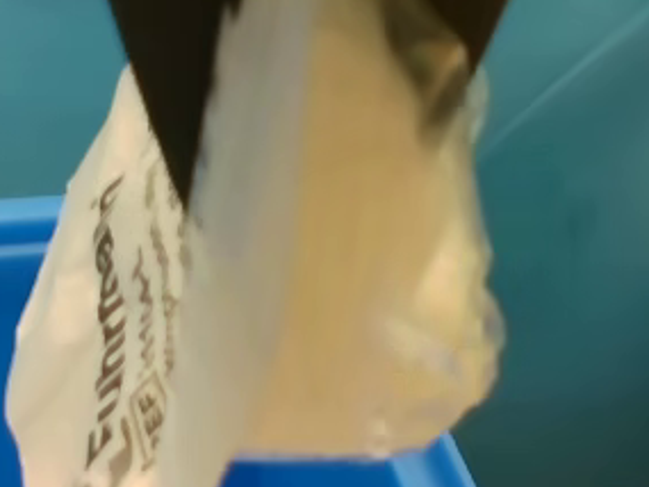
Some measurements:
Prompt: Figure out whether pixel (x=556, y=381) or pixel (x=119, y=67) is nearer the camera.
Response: pixel (x=119, y=67)

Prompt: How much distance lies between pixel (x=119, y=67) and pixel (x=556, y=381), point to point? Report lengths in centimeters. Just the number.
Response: 24.0

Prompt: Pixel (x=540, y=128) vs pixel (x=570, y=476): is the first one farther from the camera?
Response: no

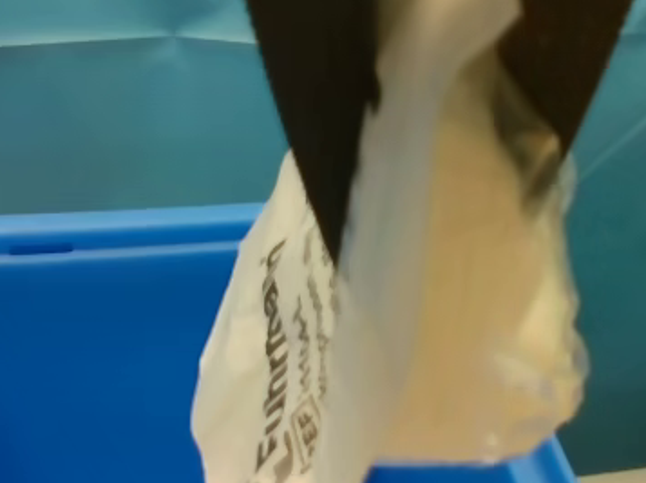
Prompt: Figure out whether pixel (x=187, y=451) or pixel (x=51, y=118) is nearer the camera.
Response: pixel (x=187, y=451)

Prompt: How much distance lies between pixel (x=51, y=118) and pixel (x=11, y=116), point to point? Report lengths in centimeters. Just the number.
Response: 1.5

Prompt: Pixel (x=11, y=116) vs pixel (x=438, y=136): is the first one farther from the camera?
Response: yes

